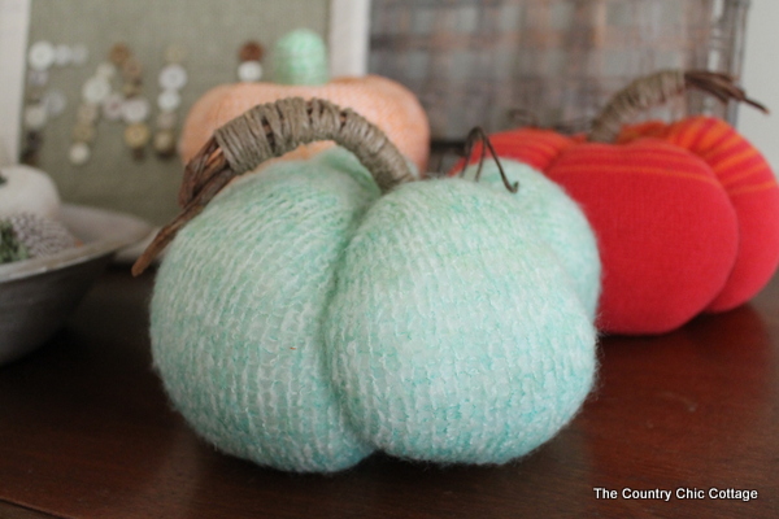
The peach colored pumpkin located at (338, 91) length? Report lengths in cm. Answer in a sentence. Measured end to end, the peach colored pumpkin located at (338, 91) is approximately 14.2 cm.
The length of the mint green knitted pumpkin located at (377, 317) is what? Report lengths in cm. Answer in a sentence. The true length of the mint green knitted pumpkin located at (377, 317), not its pixel size, is 17.5 cm.
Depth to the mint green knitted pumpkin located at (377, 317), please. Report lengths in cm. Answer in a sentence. The depth at the mint green knitted pumpkin located at (377, 317) is 39.6 cm.
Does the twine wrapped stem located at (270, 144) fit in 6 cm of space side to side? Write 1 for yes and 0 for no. 1
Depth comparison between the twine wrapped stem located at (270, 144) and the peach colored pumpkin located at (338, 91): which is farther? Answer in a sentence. Of the twine wrapped stem located at (270, 144) and the peach colored pumpkin located at (338, 91), the more remote from the camera is the peach colored pumpkin.
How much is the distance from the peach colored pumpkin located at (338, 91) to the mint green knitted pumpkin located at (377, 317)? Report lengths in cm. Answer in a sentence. Between the peach colored pumpkin located at (338, 91) and the mint green knitted pumpkin located at (377, 317), the distance is 24.4 cm.
